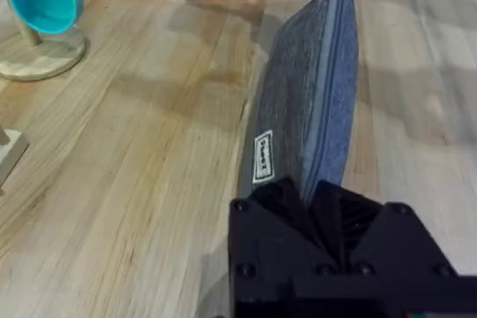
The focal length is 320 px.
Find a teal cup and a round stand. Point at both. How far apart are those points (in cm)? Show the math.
Teal cup: pixel (51, 16), depth ~ 30.4 cm
Round stand: pixel (22, 62), depth ~ 32.0 cm
Difference across the image ~ 5.4 cm
Depth difference = 32.0 - 30.4 = 1.6 cm
Distance = sqrt(difference across the image**2 + depth difference**2) = sqrt(5.4**2 + 1.6**2) = 5.6 cm
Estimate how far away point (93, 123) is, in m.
0.30
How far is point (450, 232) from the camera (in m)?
0.27
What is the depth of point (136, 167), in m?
0.28
